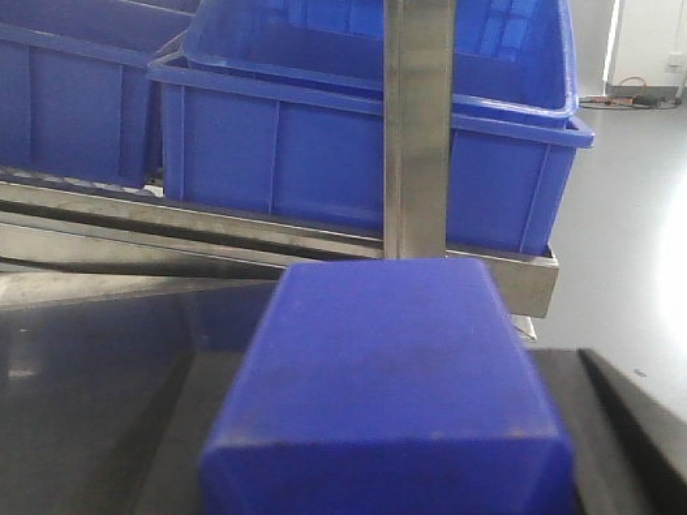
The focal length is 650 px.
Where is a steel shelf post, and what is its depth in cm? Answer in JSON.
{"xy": [419, 84], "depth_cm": 62.9}
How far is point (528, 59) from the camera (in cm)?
97.2
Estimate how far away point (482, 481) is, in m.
0.07
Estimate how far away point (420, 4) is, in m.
0.59
